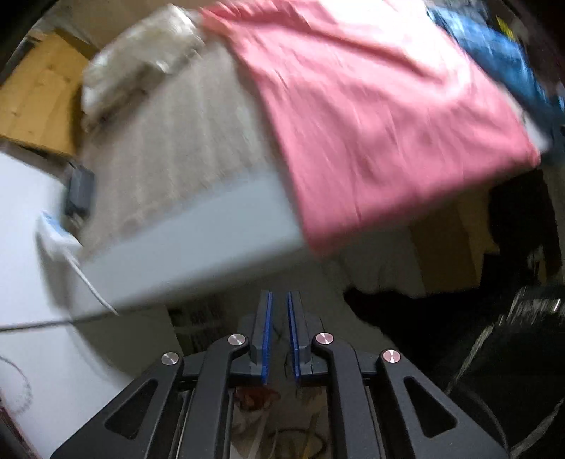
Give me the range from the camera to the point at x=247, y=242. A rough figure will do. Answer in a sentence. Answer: From the lens, the point at x=247, y=242 is about 20 cm away.
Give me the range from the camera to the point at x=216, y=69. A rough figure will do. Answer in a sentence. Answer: From the lens, the point at x=216, y=69 is about 24 cm away.
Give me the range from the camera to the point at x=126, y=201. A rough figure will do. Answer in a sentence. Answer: From the lens, the point at x=126, y=201 is about 23 cm away.
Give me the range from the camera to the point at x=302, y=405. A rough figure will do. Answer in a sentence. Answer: From the lens, the point at x=302, y=405 is about 93 cm away.
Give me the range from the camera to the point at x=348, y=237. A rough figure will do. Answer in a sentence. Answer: From the lens, the point at x=348, y=237 is about 18 cm away.
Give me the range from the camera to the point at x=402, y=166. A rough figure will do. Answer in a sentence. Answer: From the lens, the point at x=402, y=166 is about 17 cm away.
